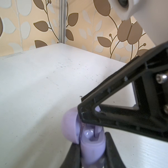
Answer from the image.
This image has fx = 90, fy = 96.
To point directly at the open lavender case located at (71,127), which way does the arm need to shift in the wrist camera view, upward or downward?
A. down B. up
B.

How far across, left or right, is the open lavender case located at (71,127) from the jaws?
0.017m to the left.

